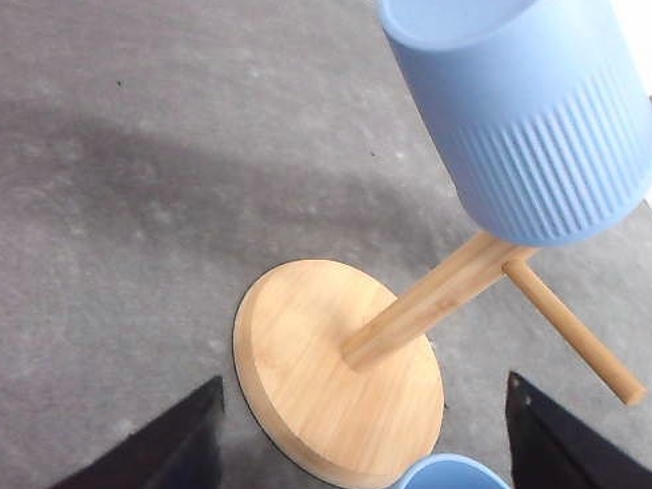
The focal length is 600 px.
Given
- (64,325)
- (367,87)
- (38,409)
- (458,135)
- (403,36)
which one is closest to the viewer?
(403,36)

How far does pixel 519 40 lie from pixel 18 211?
272mm

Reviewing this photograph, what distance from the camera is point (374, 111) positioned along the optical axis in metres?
0.605

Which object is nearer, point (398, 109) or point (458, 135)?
point (458, 135)

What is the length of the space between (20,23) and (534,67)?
362mm

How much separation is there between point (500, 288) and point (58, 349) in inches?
15.08

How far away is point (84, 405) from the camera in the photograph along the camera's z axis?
11.38 inches

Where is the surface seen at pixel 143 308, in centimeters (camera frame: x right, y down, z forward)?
(-9.8, 3.5, 33.5)

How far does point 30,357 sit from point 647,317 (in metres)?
0.651

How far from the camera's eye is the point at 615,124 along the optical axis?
0.192 metres

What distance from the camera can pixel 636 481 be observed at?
3.25 inches

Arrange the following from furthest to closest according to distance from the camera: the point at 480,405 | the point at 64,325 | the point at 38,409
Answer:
the point at 480,405 > the point at 64,325 > the point at 38,409

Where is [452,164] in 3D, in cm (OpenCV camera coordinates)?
(4.6, -2.9, 21.7)

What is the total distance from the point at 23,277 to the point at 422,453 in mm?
242

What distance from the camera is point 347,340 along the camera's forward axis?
1.258 ft

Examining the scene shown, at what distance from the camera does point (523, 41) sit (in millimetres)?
164

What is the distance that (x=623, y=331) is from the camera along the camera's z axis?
0.637m

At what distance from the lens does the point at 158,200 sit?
0.385m

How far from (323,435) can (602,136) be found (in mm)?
219

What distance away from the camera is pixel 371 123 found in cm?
59.1

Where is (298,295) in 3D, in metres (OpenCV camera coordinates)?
(-0.018, 0.032, 0.385)

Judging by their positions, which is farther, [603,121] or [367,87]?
[367,87]
